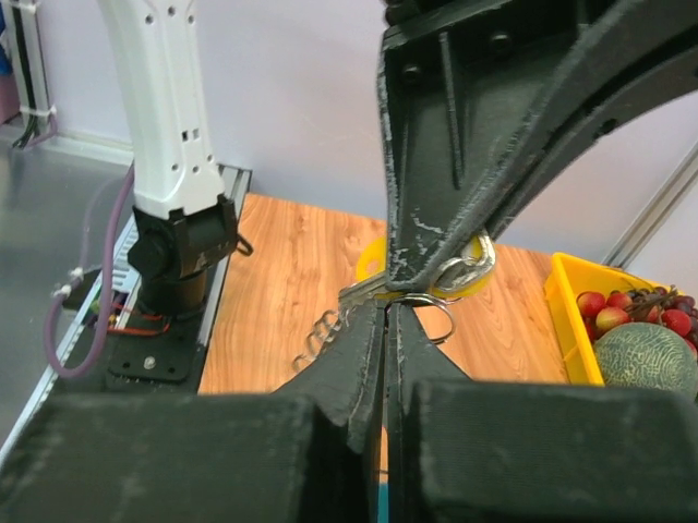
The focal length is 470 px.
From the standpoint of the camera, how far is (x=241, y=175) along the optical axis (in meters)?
0.759

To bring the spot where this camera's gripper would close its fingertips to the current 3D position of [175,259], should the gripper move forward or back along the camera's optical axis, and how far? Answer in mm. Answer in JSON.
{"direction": "forward", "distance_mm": 278}

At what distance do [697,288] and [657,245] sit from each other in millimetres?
121

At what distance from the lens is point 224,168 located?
2.498 feet

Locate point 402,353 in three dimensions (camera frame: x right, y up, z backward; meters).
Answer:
(0.012, -0.020, -0.099)

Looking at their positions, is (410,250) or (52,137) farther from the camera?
(52,137)

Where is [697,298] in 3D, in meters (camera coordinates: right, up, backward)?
(0.575, -0.061, -0.722)

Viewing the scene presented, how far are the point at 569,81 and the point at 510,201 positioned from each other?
0.036 meters

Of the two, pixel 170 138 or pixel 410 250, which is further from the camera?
pixel 170 138

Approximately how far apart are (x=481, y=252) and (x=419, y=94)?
59 mm

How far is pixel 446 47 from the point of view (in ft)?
0.458

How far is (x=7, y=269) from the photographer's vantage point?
514 millimetres

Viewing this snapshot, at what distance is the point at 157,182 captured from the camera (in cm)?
39.6

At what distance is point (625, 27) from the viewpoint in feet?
0.367

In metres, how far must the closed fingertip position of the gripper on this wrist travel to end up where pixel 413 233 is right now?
0.030

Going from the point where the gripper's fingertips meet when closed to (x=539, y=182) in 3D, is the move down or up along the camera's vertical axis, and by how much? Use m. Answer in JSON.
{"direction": "up", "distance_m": 0.041}

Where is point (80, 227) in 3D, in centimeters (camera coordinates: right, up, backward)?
(-32.2, 4.1, -58.7)

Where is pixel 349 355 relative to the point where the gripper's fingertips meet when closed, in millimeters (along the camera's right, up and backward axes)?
(-6, -3, 50)

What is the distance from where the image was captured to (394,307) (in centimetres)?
13.5

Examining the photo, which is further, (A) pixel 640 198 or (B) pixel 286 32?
(A) pixel 640 198

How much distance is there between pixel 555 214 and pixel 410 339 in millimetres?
820

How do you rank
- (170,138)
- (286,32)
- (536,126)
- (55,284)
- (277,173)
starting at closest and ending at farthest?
(536,126) → (170,138) → (55,284) → (286,32) → (277,173)

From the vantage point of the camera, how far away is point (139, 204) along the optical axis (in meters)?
0.415

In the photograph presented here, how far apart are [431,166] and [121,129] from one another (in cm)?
69.7

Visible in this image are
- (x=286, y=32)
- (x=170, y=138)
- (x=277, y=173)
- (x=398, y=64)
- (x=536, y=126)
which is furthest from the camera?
(x=277, y=173)

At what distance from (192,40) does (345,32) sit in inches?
13.07

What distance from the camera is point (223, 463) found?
32 millimetres
